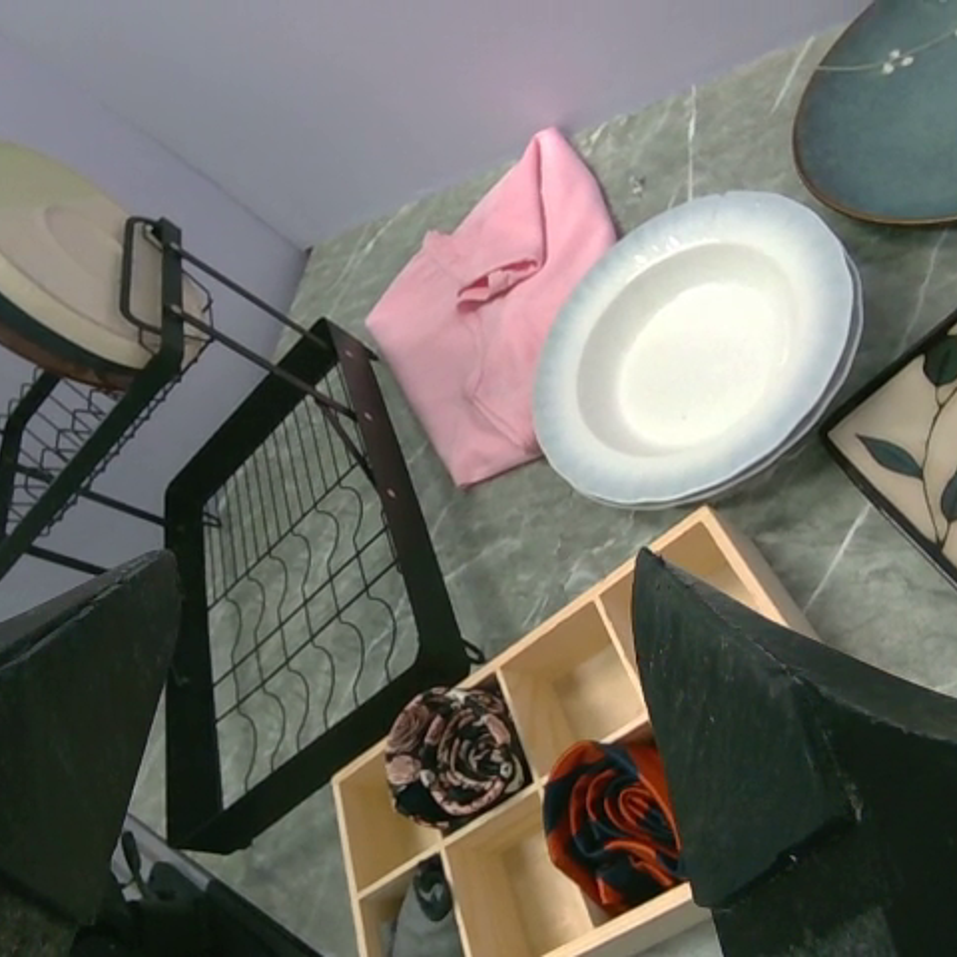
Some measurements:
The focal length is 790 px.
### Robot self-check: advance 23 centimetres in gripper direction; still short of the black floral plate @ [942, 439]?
Nope

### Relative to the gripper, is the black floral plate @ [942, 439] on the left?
Nope

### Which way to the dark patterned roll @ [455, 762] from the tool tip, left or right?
Right

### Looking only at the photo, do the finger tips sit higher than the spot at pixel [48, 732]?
Yep

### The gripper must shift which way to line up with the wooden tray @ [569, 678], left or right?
Right

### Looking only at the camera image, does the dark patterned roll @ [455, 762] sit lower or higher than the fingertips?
Lower

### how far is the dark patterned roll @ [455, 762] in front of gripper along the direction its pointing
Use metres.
0.082 metres

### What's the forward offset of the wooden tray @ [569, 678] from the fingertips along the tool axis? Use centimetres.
13.3 centimetres

